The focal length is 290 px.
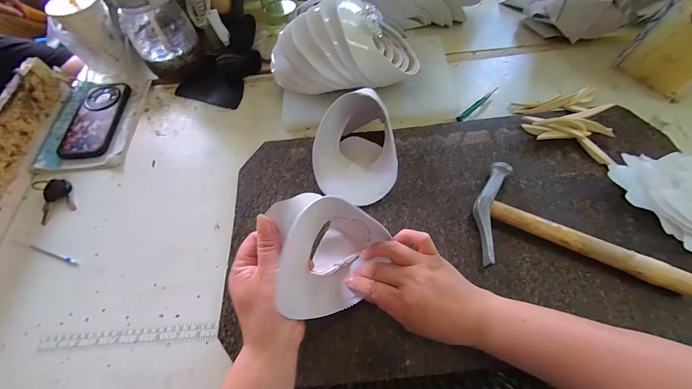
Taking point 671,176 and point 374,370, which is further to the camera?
point 671,176

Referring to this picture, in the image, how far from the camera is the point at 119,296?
0.39 m

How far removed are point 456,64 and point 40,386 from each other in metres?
0.76

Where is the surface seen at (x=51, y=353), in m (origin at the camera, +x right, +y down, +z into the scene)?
(-0.359, 0.194, 0.356)

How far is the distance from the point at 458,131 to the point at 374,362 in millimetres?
349

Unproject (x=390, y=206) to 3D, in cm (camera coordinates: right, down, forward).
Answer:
(6.3, 1.6, 40.9)

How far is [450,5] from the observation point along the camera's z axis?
0.56 m

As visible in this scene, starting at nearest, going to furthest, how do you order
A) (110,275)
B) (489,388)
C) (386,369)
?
(386,369) < (489,388) < (110,275)

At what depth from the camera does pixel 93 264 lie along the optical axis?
410 mm

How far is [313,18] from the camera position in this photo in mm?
414

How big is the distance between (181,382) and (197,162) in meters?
0.31

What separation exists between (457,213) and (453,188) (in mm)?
39

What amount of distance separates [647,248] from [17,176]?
2.934 feet

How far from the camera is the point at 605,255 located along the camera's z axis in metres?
0.34

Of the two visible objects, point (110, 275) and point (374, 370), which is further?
point (110, 275)

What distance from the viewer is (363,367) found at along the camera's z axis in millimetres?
317

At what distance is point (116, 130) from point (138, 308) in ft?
1.06

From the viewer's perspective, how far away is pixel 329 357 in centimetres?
32.5

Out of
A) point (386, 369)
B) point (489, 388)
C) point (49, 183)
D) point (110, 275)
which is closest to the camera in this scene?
point (386, 369)

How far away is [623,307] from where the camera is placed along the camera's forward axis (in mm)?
328

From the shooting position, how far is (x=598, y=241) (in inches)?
13.53

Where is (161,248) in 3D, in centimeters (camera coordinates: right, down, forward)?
(-26.4, 7.7, 41.8)
